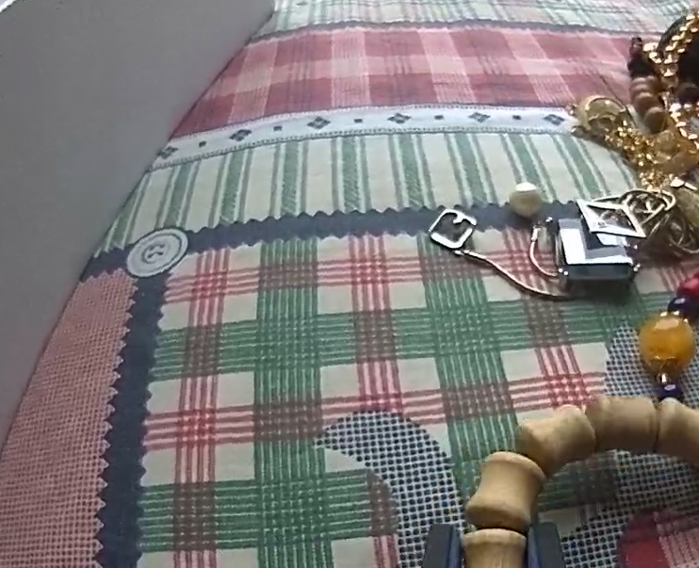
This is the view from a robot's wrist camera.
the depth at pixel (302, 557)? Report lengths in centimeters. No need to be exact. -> 12 centimeters
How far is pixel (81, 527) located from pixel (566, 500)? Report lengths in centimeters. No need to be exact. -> 13 centimeters
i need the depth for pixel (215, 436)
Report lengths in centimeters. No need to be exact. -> 15 centimeters
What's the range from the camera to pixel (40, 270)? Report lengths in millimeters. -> 172 millimeters
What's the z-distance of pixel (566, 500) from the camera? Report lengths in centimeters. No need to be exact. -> 12 centimeters
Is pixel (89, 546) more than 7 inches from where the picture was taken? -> No
